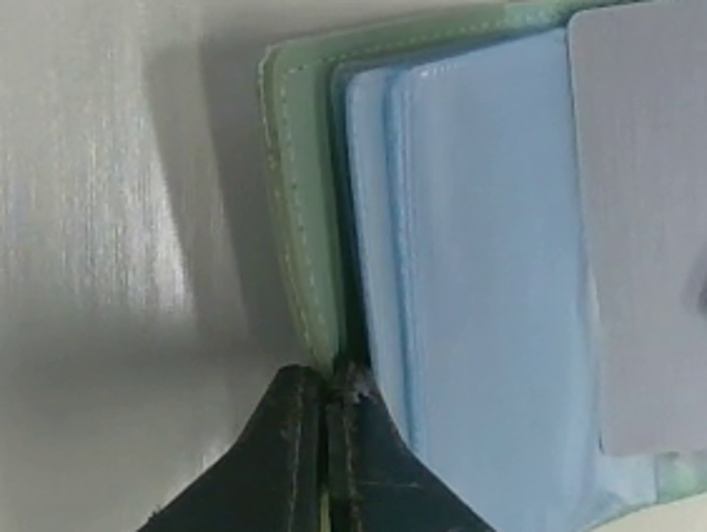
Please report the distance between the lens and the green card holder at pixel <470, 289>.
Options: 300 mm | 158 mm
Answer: 158 mm
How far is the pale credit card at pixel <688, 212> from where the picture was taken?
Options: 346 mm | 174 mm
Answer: 174 mm
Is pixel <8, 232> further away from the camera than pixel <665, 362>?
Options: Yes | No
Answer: No
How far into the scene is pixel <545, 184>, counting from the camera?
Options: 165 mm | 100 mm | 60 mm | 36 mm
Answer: 165 mm
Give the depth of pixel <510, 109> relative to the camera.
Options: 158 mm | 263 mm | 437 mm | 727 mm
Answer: 158 mm
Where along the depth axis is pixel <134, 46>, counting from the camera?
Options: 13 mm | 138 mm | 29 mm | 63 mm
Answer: 138 mm
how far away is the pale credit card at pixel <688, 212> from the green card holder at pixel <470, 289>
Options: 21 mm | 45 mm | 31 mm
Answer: 45 mm
